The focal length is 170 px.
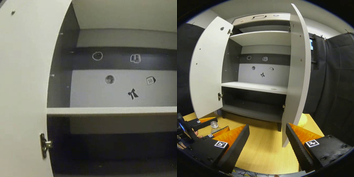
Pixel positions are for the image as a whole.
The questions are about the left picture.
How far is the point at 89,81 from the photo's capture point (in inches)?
28.69

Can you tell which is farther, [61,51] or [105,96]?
[105,96]

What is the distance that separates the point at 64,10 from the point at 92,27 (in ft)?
1.032

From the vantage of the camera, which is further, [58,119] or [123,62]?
[123,62]

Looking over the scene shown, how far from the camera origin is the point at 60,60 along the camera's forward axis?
58.4 centimetres

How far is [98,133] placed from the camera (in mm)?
641

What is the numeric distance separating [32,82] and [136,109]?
0.256 m

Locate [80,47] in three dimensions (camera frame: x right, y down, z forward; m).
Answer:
(-0.048, -0.215, 0.777)

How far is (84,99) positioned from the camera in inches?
28.22

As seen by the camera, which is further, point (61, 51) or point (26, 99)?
point (61, 51)

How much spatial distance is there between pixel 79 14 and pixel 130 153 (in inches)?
27.02

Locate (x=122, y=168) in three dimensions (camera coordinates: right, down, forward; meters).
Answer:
(0.095, 0.301, 0.497)

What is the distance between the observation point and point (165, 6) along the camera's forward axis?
0.536m

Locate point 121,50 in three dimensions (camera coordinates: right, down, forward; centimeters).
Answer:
(13.7, -19.5, 73.5)

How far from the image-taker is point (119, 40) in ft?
2.462

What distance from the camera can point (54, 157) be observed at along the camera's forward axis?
1.495ft

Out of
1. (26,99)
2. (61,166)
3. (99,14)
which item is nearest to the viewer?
(26,99)

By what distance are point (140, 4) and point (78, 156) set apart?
0.719 metres

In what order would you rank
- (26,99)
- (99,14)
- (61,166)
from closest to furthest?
(26,99) < (61,166) < (99,14)

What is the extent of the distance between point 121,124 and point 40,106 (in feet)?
1.162

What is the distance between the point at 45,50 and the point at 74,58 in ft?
1.175

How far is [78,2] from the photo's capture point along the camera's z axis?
59.0cm

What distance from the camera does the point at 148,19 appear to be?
2.139 feet
